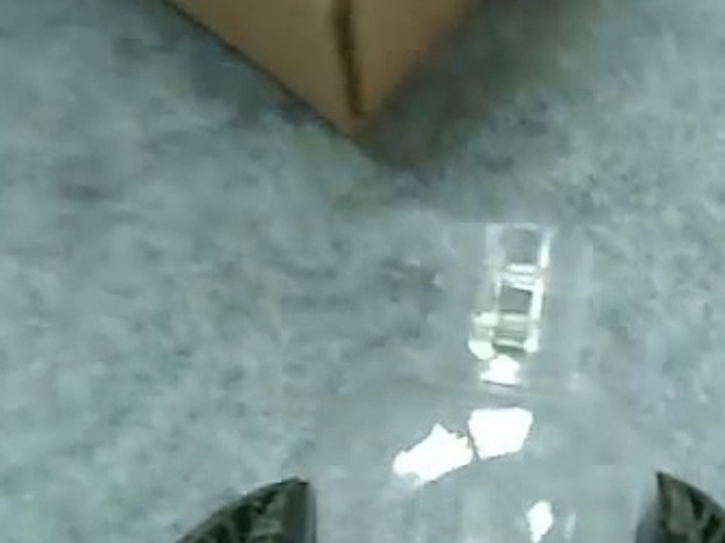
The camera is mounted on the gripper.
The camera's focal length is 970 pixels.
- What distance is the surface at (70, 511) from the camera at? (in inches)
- 6.1 in.
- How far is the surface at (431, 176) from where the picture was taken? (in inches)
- 6.7 in.
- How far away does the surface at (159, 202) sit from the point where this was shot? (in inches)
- 6.7 in.
